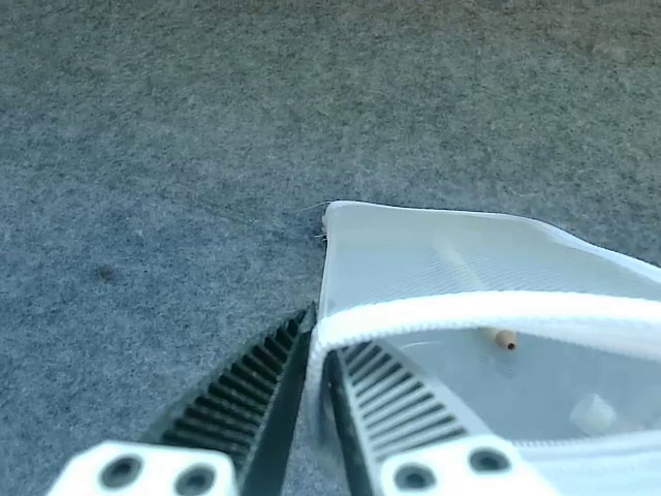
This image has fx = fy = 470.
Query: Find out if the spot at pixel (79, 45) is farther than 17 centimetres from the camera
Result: Yep
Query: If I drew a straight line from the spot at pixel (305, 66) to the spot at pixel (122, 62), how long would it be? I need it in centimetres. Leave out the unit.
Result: 14.1
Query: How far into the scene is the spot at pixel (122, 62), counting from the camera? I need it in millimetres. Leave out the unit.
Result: 360
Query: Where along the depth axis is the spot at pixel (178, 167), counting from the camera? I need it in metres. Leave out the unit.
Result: 0.321
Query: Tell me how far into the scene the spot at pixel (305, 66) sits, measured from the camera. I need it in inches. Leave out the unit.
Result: 13.9
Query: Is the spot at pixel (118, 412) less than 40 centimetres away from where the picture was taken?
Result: Yep
